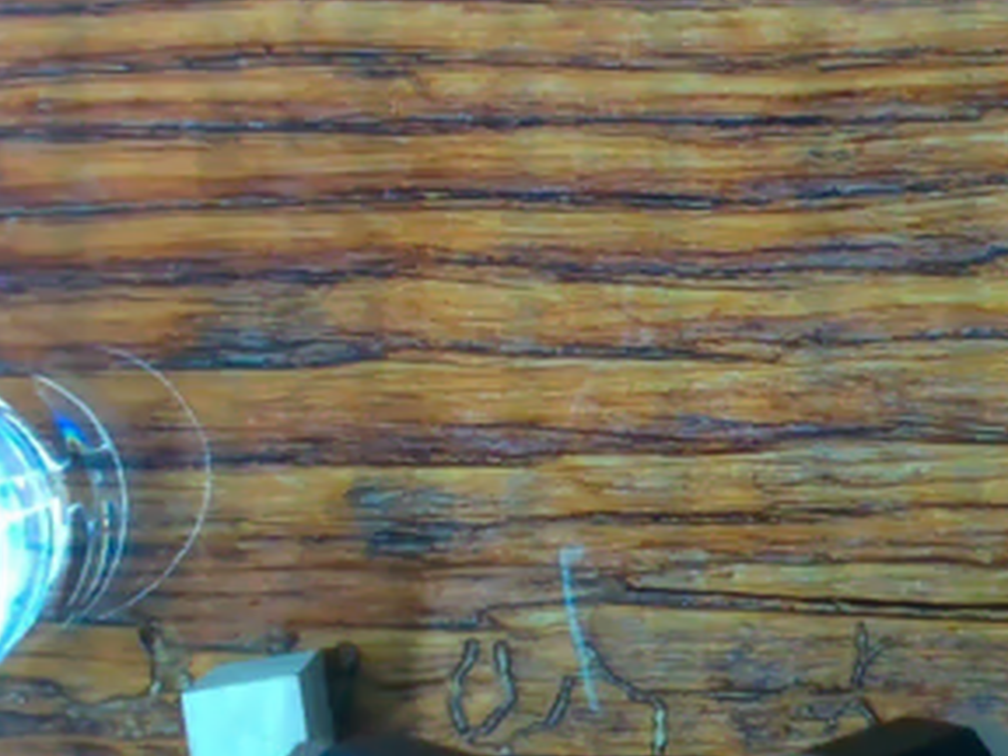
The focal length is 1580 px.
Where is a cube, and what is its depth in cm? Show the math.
Pixel: (250, 726)
Opposite edges: (186, 728), (327, 702)
Apparent span = √((327 - 186)² + (728 - 702)²) = 143 px
True span ≈ 3.4 cm
Distance from the camera = focal length · true span / apparent span = 1580 · 3.4 / 143 = 37.6 cm
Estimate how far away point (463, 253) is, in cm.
41.3
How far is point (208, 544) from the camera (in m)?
0.412
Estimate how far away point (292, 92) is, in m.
0.412
